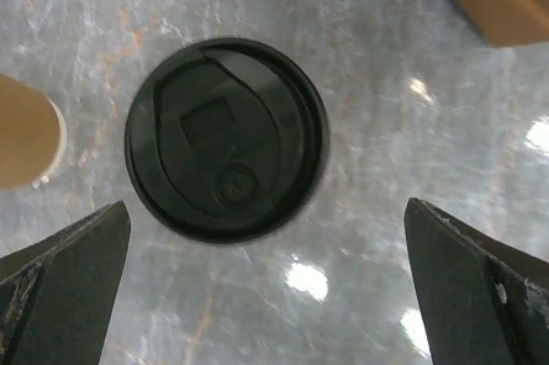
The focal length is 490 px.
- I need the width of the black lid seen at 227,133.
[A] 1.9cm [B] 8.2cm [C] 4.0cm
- B
